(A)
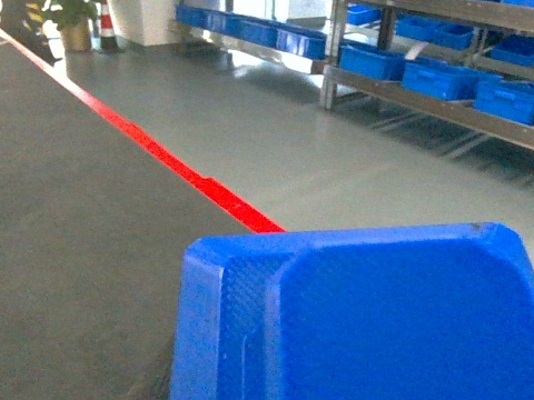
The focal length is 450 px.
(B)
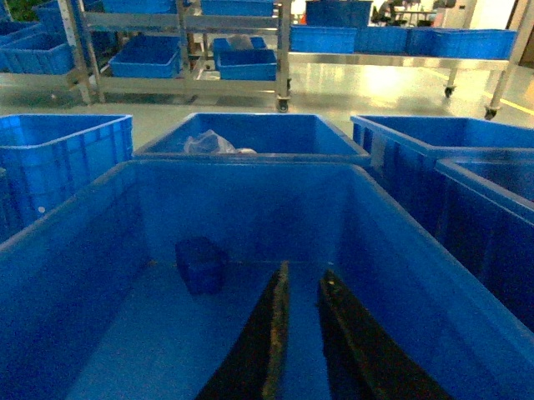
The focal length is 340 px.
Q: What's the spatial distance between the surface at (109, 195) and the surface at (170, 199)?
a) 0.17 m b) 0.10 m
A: b)
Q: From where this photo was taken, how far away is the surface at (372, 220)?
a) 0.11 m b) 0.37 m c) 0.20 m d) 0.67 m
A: b)
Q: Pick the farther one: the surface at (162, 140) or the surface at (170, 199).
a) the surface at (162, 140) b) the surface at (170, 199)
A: a)
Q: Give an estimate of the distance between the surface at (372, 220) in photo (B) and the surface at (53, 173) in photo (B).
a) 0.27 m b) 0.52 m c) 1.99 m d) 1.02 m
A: b)
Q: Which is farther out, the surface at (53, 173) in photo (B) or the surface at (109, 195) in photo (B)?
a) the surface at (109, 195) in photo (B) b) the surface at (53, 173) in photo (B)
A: b)
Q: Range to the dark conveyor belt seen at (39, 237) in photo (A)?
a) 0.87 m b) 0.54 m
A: b)
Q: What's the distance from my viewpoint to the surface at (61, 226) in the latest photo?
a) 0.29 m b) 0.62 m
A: a)
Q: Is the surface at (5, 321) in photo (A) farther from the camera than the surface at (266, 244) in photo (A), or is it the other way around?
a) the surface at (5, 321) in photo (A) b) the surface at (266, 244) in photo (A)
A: a)
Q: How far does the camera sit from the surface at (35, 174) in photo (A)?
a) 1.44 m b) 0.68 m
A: b)
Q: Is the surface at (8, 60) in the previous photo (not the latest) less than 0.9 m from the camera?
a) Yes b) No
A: b)
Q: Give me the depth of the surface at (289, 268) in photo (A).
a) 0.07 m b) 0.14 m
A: a)
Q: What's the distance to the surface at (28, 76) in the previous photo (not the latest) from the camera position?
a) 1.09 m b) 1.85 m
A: a)
